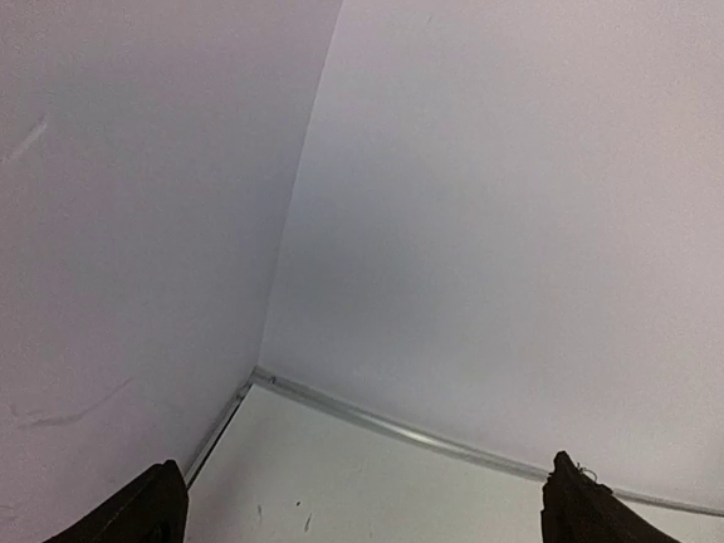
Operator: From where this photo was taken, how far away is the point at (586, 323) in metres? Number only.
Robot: 0.517
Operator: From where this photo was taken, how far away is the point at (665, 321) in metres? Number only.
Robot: 0.481
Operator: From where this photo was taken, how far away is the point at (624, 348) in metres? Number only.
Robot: 0.517
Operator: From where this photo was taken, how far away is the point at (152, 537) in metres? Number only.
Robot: 0.078
